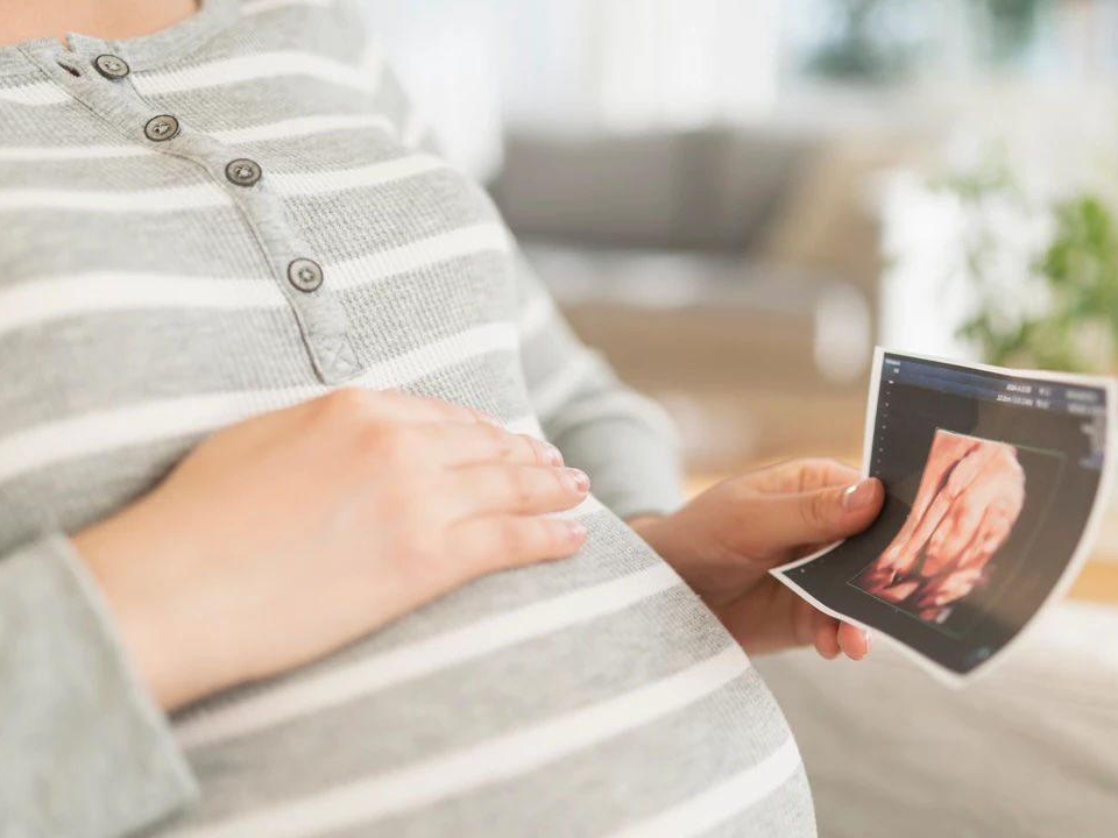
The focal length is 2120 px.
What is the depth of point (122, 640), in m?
0.65
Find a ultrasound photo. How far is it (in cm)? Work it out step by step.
Position in the image: (967, 509)
Endpoints: (886, 637), (1048, 374)
Span in pixels = √((1048 - 886)² + (637 - 374)²) = 309 px
True span ≈ 11.1 cm
Depth = focal length · true span / span in pixels = 2120 · 11.1 / 309 = 76.2 cm
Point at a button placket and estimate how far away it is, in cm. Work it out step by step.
Position in the image: (228, 170)
Endpoints: (72, 38), (362, 367)
Span in pixels = √((362 - 72)² + (367 - 38)²) = 439 px
True span ≈ 15.7 cm
Depth = focal length · true span / span in pixels = 2120 · 15.7 / 439 = 75.8 cm
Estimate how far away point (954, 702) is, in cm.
95.2
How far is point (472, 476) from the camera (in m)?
0.73
